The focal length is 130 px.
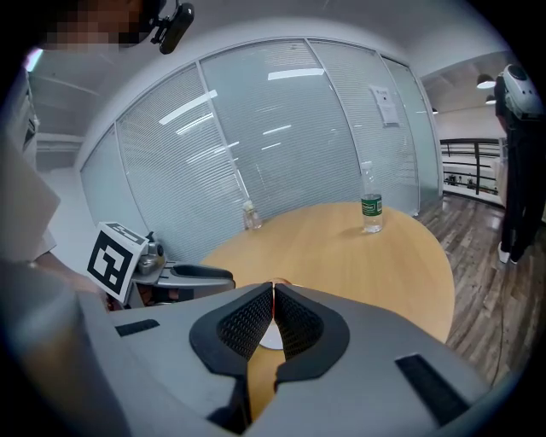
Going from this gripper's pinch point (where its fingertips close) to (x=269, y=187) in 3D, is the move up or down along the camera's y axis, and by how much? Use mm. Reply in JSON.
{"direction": "up", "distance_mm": 304}

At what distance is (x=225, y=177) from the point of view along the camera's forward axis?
933mm

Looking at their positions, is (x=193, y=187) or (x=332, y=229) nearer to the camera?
(x=332, y=229)

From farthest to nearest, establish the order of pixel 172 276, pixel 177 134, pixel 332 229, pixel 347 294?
pixel 177 134
pixel 332 229
pixel 347 294
pixel 172 276

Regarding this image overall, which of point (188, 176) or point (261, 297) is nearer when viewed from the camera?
point (261, 297)

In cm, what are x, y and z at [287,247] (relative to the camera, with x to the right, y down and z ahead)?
(4.9, 10.8, 49.4)

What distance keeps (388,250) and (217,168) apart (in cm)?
108.6

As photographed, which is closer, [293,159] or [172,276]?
[172,276]

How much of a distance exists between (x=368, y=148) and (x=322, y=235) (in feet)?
3.75

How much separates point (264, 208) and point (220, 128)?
0.73m

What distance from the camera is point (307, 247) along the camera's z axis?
17.30 inches

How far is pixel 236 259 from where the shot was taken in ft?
1.79

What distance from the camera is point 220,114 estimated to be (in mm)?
795

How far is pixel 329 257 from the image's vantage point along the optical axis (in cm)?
35.2

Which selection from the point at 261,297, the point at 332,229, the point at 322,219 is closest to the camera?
the point at 261,297

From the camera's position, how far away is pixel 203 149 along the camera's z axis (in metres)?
0.86

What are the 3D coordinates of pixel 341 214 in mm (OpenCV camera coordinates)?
(323, -22, 578)

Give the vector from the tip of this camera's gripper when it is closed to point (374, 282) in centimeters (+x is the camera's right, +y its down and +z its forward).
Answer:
(22.3, 8.4, 11.2)

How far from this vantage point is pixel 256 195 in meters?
0.99

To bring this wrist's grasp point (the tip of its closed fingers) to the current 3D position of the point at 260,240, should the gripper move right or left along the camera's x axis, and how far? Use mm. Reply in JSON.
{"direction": "left", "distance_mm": 63}

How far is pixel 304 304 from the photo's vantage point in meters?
0.07

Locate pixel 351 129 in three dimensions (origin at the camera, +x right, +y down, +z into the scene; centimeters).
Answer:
(68.5, -80.5, 91.2)

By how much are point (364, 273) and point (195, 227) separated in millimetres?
1166

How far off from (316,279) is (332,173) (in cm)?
97.2

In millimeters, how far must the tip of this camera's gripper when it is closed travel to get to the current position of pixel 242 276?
350

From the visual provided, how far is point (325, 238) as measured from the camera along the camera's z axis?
0.45 m

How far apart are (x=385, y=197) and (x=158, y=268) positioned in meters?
1.69
